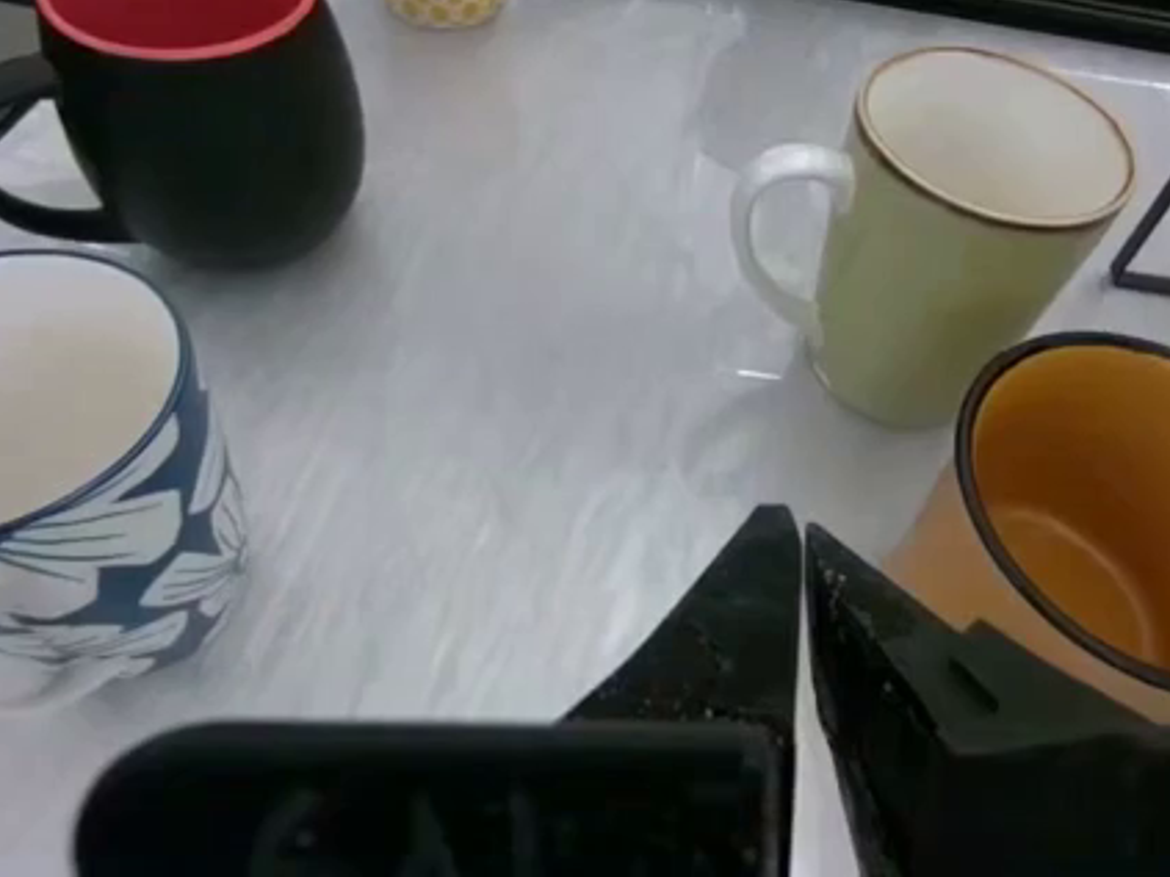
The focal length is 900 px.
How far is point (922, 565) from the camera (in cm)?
25.8
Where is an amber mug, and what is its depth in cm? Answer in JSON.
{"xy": [1140, 532], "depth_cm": 29.9}
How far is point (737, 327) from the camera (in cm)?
38.4
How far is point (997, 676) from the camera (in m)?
0.065
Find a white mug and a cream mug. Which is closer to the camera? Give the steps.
White mug: pixel (26, 391), depth ≈ 22.1 cm
Cream mug: pixel (980, 175), depth ≈ 27.3 cm
Depths: 22.1 < 27.3
Closer to the camera: white mug
